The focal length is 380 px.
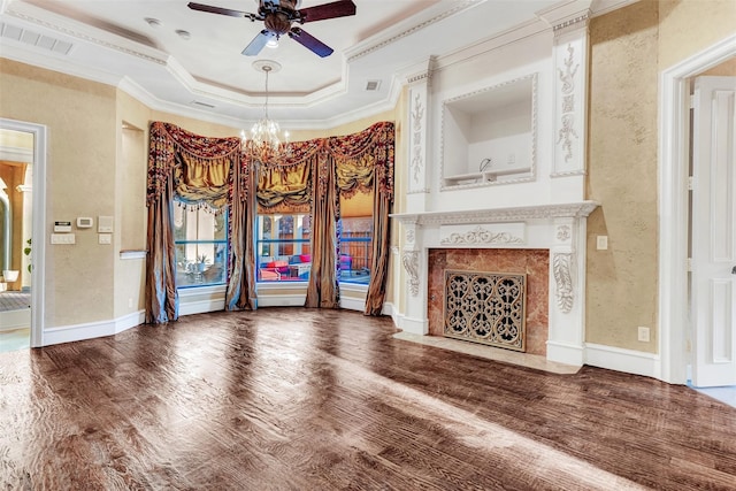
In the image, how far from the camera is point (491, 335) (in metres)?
4.15

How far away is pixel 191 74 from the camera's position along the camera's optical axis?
5328 millimetres

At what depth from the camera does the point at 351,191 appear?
6.32m

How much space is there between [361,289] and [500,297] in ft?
9.01

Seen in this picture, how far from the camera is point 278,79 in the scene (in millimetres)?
5516

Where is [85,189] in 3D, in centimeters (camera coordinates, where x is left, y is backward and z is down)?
(345, -461, -69)

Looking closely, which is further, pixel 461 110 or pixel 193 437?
pixel 461 110

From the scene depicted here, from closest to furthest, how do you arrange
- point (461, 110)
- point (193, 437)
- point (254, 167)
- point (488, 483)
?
point (488, 483), point (193, 437), point (461, 110), point (254, 167)

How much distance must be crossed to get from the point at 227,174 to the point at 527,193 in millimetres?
4745

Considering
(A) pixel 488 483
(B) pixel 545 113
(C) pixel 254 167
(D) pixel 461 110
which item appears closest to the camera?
(A) pixel 488 483

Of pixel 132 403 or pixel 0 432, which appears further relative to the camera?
pixel 132 403

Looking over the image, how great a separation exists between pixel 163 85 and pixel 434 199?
13.0 feet

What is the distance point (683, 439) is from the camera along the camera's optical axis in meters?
2.24

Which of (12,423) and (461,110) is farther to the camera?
(461,110)

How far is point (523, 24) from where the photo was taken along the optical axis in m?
3.79

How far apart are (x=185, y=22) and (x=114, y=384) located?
3633 millimetres

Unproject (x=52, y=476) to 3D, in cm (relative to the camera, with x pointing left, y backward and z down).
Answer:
(158, -189, 116)

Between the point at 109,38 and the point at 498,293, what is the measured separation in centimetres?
503

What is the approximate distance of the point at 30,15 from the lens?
3648mm

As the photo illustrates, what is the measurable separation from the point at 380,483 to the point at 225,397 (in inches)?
60.4

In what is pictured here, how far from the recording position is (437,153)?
4566mm

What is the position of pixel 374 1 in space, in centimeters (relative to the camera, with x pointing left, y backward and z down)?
(-6, -371, -240)

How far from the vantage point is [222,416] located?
254cm
